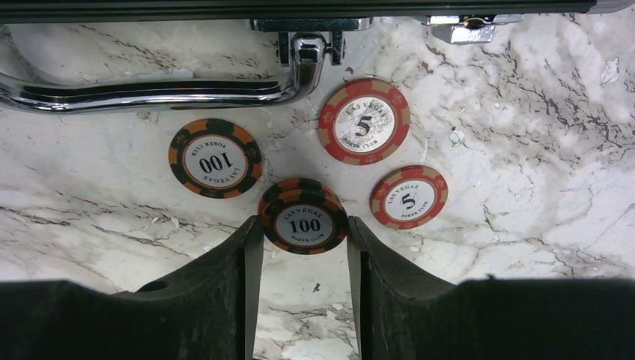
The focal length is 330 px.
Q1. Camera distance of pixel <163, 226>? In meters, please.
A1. 0.164 m

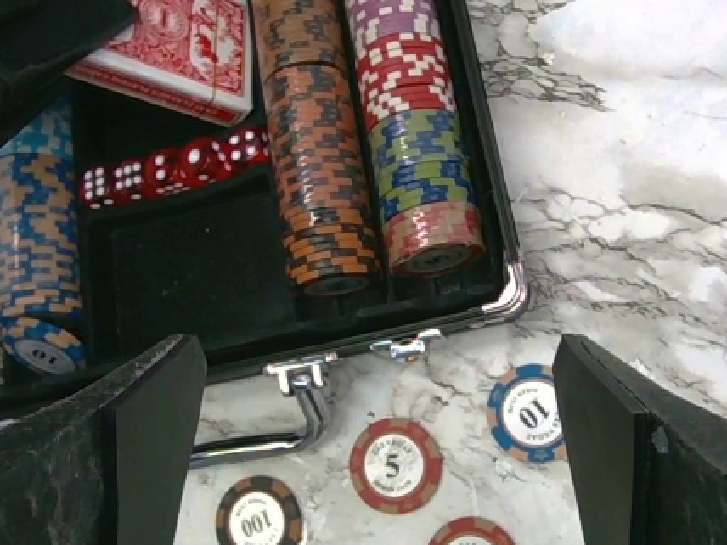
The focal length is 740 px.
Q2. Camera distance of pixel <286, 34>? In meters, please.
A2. 0.323 m

